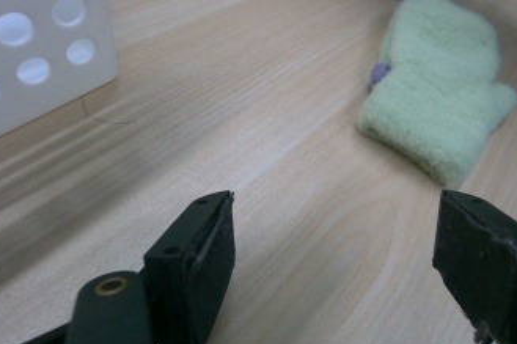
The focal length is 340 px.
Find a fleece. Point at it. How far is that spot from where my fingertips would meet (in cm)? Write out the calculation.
Where the fingertips would meet: pixel (340, 208), depth ≈ 11.2 cm
Fleece: pixel (437, 106), depth ≈ 16.0 cm
Forward = object depth - fingertip depth = 16.0 - 11.2 = 4.8 cm
Right of the fingertips ≈ 5.0 cm
Down from the fingertips ≈ -4.5 cm
Distance = √(forward² + right² + down²) = √(4.8² + 5.0² + (-4.5)²) = 8.3 cm
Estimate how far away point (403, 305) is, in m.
0.128
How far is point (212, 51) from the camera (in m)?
0.158
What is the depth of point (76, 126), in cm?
12.0
